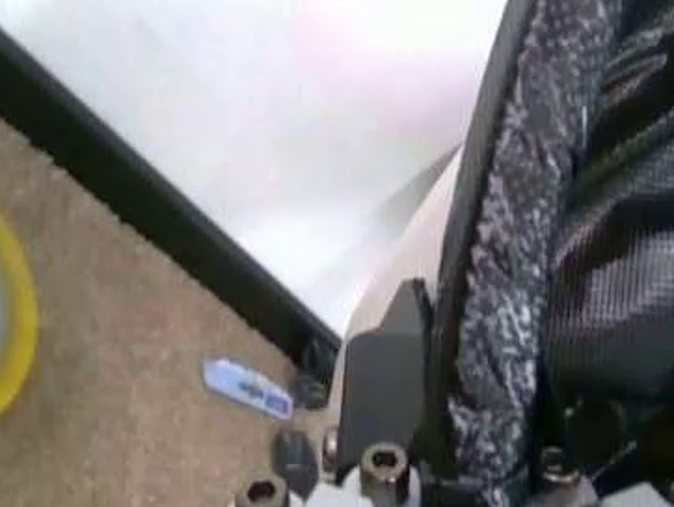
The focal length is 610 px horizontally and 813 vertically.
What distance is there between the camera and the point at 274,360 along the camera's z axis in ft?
1.94

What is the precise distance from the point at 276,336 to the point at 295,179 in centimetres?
15.7

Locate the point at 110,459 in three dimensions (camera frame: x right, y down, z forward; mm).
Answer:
(-160, 110, 432)

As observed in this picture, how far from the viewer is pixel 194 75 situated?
1.368 ft

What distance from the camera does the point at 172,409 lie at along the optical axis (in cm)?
48.6

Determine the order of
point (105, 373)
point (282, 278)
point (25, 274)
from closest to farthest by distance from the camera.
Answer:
point (25, 274), point (105, 373), point (282, 278)

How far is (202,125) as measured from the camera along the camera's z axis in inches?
17.41

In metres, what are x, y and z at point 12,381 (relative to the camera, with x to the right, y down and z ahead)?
(-0.184, 0.055, 0.352)

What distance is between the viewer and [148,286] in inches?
19.65

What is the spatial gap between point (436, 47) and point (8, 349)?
292mm

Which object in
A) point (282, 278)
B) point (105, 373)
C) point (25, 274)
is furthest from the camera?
point (282, 278)

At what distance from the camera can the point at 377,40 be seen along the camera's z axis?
394 millimetres

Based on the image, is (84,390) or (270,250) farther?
(270,250)

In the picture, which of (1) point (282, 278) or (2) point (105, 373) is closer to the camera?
(2) point (105, 373)

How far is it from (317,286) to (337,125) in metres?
0.15

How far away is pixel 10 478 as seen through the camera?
0.38 m

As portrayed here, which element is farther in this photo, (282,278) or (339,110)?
(282,278)

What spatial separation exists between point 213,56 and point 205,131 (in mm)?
51

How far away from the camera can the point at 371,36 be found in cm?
39.3

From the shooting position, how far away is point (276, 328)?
1.906 ft

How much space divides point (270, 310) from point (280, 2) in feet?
0.79

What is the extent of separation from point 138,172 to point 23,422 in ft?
0.51

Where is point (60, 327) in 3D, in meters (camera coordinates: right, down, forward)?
(-0.191, 0.039, 0.431)
